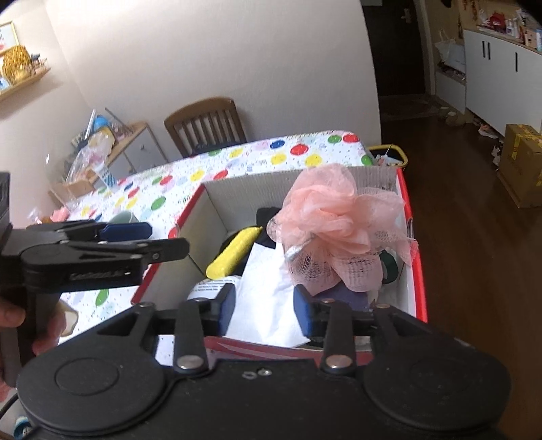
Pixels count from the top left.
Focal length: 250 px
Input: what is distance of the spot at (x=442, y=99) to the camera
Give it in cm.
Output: 201.0cm.
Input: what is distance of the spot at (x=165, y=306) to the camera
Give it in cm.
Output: 28.6cm.
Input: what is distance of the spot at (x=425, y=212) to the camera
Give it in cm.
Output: 122.8cm.
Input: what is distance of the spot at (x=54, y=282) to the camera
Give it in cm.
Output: 10.7cm.
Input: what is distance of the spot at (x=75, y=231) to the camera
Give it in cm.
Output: 18.1cm.
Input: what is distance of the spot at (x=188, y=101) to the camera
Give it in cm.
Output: 120.6cm.
